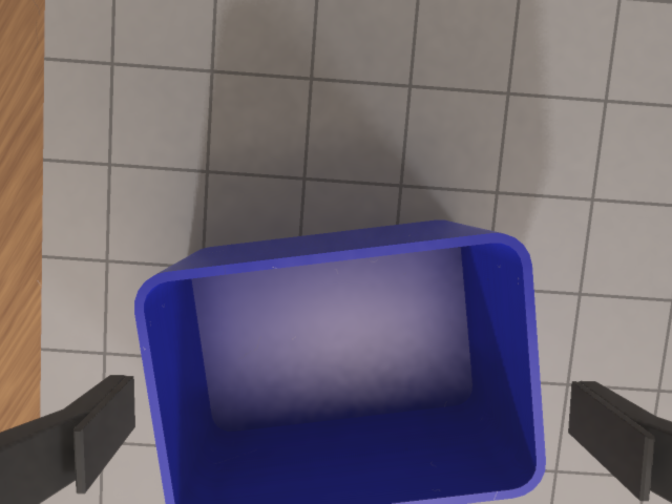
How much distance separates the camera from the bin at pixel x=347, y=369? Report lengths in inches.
9.5in
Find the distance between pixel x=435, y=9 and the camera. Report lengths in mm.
228mm
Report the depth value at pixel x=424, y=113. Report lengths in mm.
233mm
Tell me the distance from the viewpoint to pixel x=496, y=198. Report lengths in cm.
24.0cm
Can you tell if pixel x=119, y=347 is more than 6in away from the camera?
yes
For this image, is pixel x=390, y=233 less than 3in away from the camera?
no
